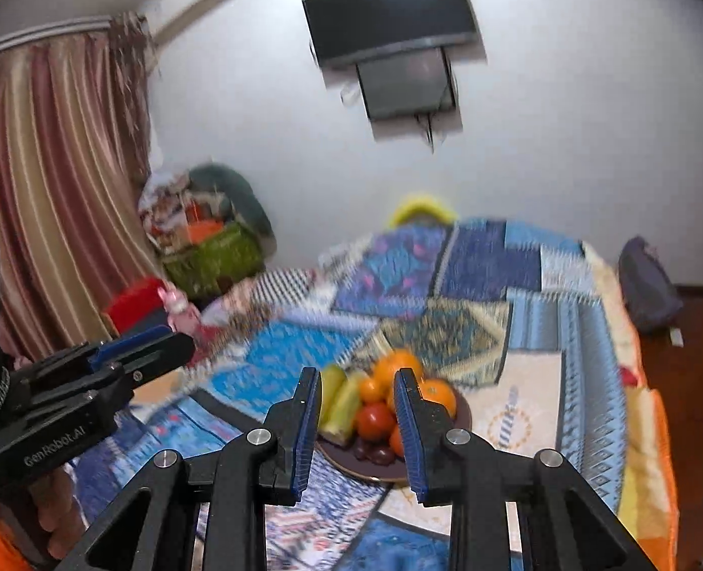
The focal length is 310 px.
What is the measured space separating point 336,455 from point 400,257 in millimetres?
475

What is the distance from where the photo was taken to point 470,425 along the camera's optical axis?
32.8cm

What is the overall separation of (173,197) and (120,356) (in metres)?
1.96

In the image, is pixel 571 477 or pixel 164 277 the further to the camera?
pixel 164 277

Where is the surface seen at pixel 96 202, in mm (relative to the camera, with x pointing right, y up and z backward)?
(-1482, 512, -1318)

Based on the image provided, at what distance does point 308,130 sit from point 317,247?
0.67 meters

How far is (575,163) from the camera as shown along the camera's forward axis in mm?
1070

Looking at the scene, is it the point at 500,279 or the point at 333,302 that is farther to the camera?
the point at 333,302

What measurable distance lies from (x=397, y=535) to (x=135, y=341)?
282 millimetres

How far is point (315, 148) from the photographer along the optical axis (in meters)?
1.50

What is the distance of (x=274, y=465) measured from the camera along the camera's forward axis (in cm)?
6.6

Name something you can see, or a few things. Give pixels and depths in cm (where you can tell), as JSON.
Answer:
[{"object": "dark round plate", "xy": [399, 468]}, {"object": "green box", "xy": [213, 263], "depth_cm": 153.6}]

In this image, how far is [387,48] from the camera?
1059 mm

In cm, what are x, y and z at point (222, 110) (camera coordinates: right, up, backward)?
(-76.3, 105.4, -153.1)

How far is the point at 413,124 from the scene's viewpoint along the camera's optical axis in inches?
50.22

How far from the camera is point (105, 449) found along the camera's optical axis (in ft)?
1.17

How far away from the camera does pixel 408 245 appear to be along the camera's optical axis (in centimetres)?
71.0

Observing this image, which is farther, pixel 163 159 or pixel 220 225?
pixel 163 159
